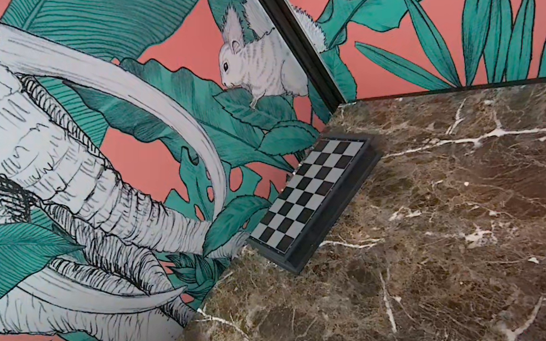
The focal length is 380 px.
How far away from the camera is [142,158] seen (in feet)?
2.18

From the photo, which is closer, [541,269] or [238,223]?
[541,269]

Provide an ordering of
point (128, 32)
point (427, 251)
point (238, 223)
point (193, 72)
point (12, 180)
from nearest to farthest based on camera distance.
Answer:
point (427, 251), point (12, 180), point (128, 32), point (193, 72), point (238, 223)

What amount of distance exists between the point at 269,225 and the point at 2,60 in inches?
18.54

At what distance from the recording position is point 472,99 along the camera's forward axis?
625 mm

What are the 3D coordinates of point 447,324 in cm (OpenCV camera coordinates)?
(18.8, 15.8, 40.8)

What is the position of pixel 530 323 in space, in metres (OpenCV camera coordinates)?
(0.245, 0.139, 0.366)

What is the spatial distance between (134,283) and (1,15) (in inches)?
17.31

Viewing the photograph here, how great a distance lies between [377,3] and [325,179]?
0.28 meters

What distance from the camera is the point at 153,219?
68.0 cm

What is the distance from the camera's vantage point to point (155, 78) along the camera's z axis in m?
0.67

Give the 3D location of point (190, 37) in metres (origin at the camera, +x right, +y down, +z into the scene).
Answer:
(-0.153, -0.221, 0.712)

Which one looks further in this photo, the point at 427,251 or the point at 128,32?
the point at 128,32

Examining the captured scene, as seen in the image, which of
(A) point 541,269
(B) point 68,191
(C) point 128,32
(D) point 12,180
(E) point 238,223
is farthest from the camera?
(E) point 238,223

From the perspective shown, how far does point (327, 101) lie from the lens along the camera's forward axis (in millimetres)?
905

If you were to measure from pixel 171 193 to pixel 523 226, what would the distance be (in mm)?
539

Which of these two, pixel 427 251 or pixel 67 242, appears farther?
pixel 67 242

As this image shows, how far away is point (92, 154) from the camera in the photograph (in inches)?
24.21

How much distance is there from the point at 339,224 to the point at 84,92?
458 mm

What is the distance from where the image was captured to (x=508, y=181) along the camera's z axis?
19.23 inches

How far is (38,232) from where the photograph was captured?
570 mm

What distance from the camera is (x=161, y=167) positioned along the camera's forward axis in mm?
686

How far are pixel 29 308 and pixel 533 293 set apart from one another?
687 mm
